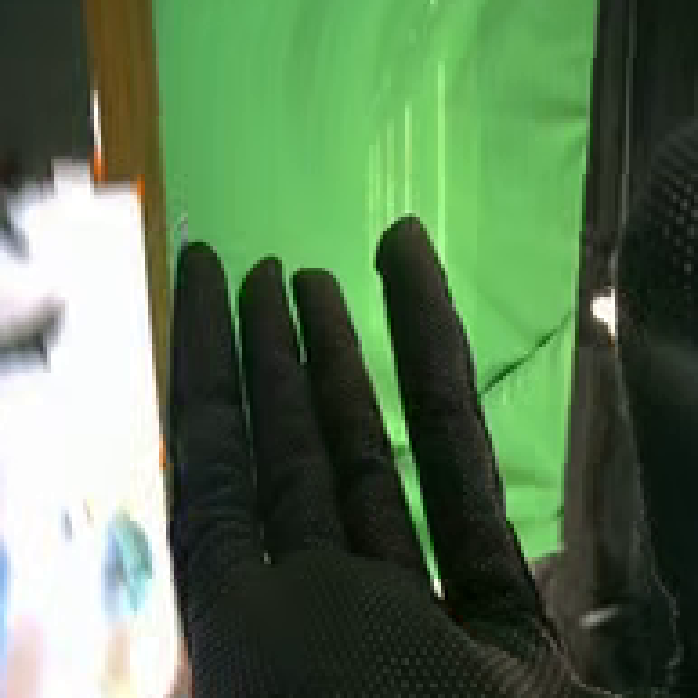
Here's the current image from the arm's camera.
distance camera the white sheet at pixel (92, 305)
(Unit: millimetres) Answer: 319 millimetres
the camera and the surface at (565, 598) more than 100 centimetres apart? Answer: Yes
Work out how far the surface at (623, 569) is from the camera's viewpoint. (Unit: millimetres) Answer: 2592 millimetres
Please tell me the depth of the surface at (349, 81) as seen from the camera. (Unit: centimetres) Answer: 120.7 centimetres
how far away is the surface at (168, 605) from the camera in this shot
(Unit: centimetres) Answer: 43.4 centimetres
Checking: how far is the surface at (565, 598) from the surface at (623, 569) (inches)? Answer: 15.1 inches
